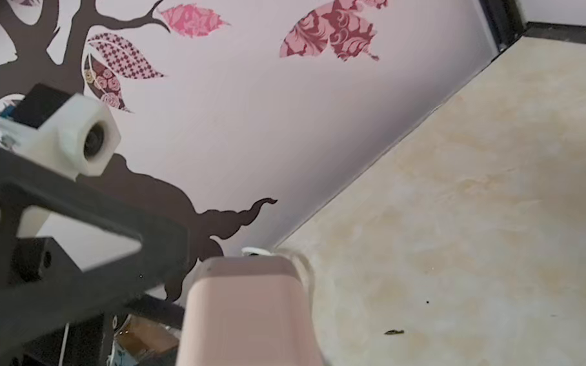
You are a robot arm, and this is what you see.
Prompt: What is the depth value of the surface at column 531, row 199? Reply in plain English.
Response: Somewhere near 41.9 centimeters.

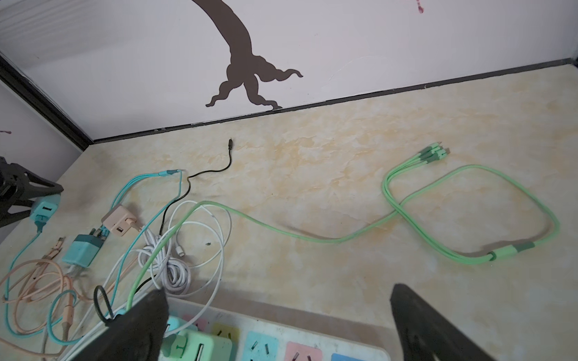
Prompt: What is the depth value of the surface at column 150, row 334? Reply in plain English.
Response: Somewhere near 8.4 centimeters.

